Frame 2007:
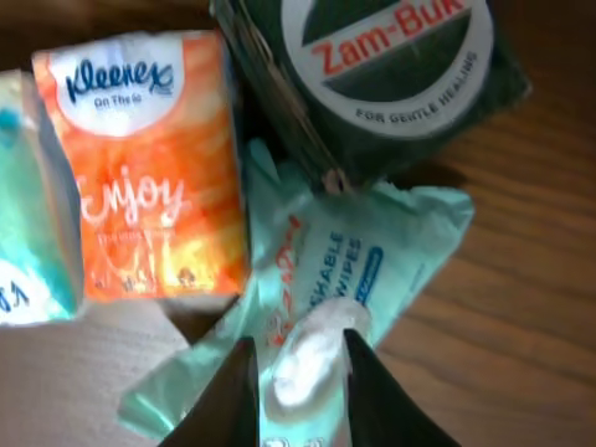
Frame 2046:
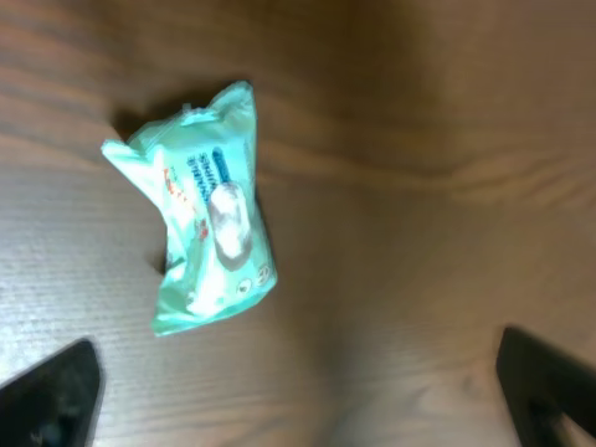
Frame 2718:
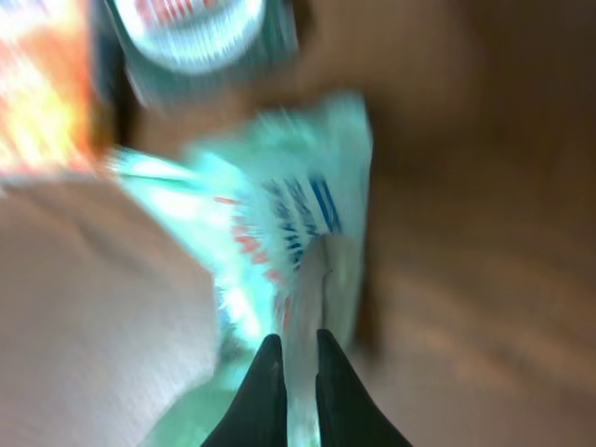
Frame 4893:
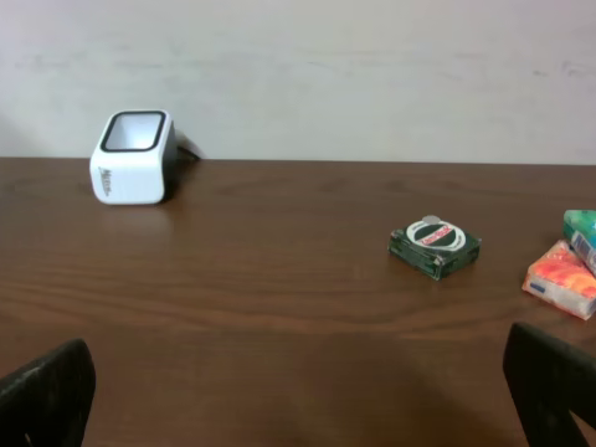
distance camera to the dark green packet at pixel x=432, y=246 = 0.385 meters
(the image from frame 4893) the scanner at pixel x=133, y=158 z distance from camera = 0.475 meters
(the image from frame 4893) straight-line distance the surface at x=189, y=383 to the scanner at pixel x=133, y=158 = 0.296 meters
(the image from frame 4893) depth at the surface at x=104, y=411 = 0.264 meters
